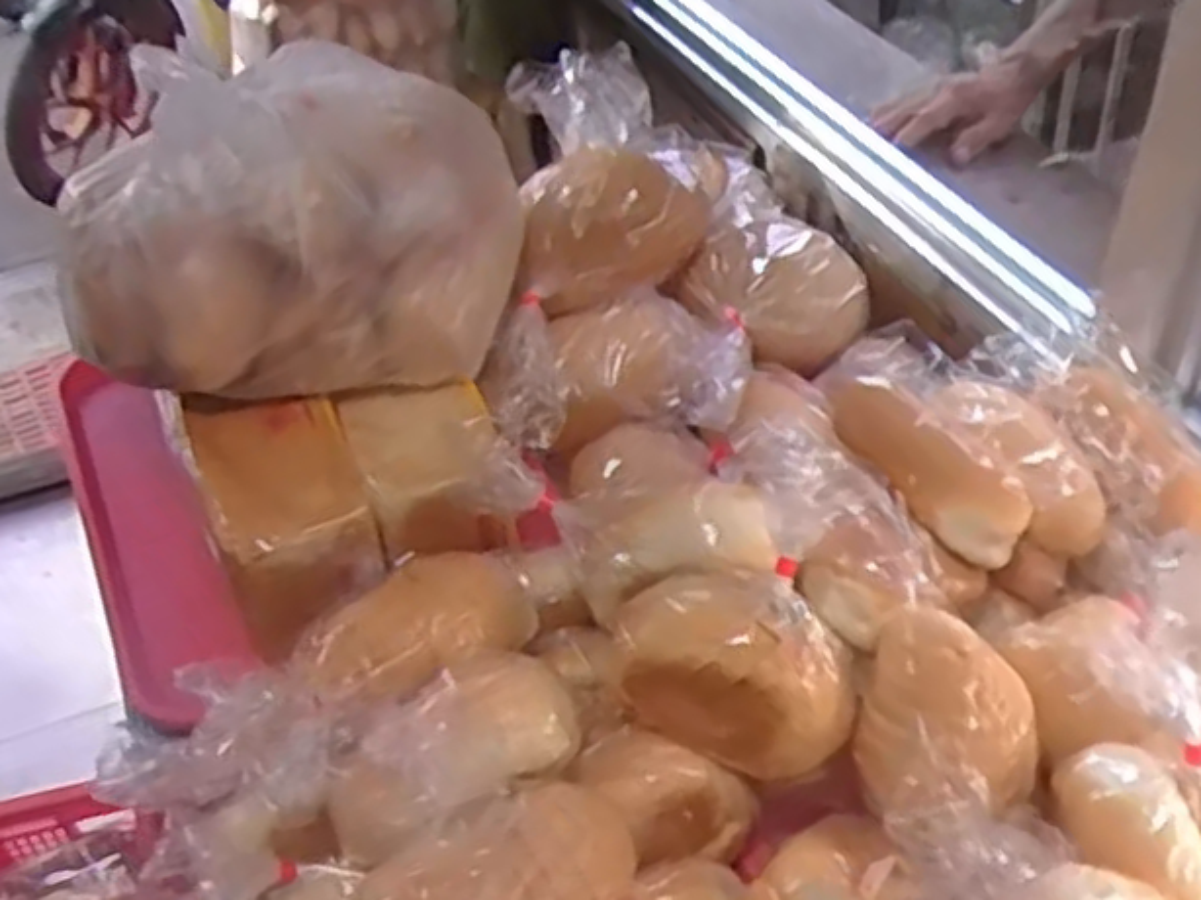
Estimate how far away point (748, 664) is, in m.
0.57
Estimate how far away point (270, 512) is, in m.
0.71
